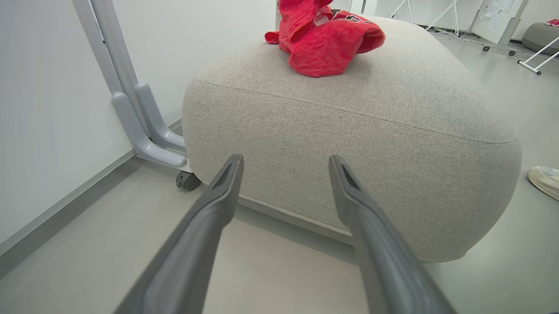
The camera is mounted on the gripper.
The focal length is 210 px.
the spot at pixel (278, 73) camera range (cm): 32.8
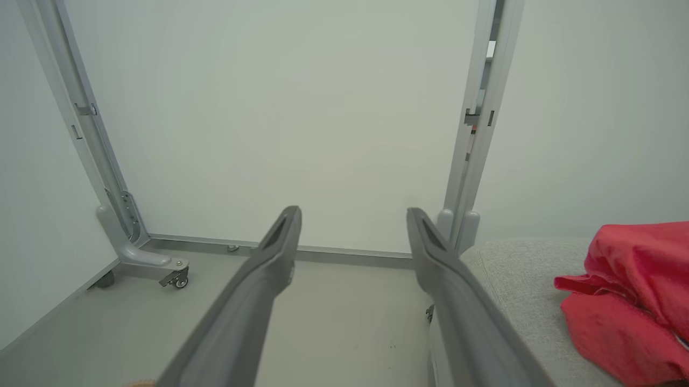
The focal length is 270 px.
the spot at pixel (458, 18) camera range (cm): 50.4
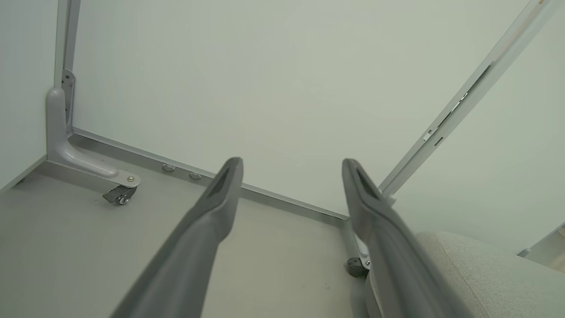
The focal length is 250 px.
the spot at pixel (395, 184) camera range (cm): 83.5
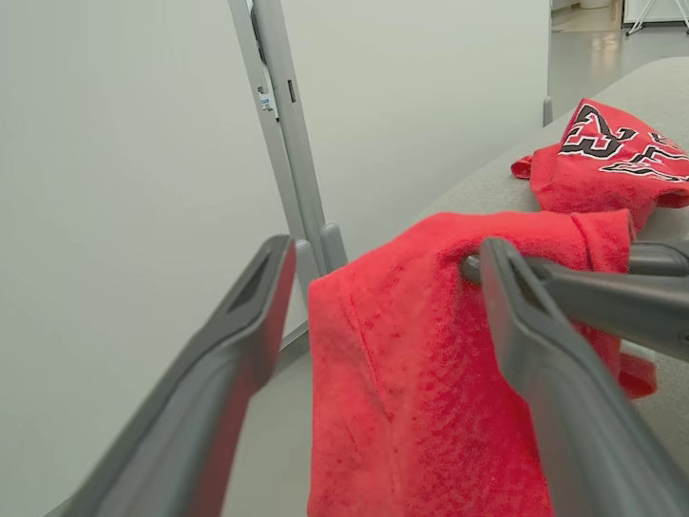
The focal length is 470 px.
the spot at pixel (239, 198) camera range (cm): 68.3
